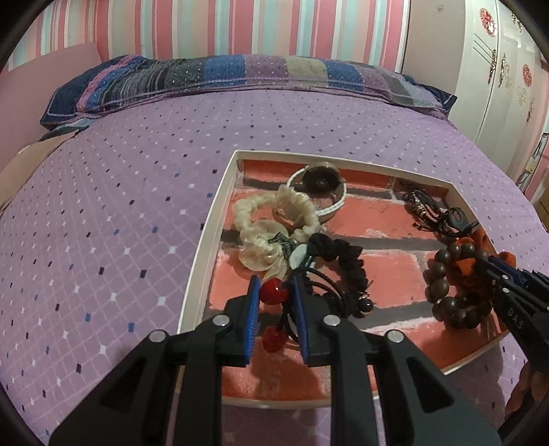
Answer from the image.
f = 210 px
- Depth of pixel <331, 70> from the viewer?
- I'd say 67.3 cm.
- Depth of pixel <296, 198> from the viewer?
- I'd say 17.0 cm.
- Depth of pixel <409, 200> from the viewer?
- I'd say 24.0 cm.
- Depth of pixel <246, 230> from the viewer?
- I'd say 15.0 cm.
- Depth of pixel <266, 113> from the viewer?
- I'd say 44.7 cm.
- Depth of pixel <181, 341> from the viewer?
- I'd say 6.5 cm.
